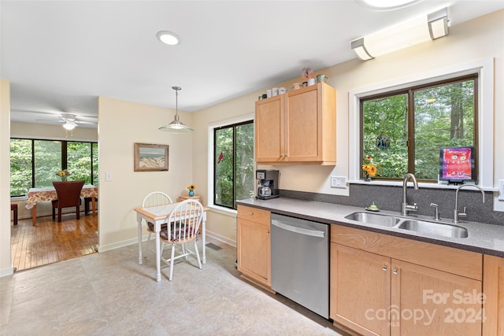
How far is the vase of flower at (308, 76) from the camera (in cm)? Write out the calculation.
Opposite edges: (308, 67), (308, 86)
Actual span ~ 19.8 cm
Span in the image = 86 - 67 = 19 px
Focal length ~ 220 px
Depth = focal length * actual span / span in the image = 220 * 19.8 / 19 = 229.3 cm
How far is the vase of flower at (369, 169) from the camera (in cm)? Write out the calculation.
Opposite edges: (364, 158), (371, 179)
Actual span ~ 22.0 cm
Span in the image = sqrt((371 - 364)**2 + (179 - 158)**2) = 22 px
Depth = focal length * actual span / span in the image = 220 * 22.0 / 22 = 220.0 cm
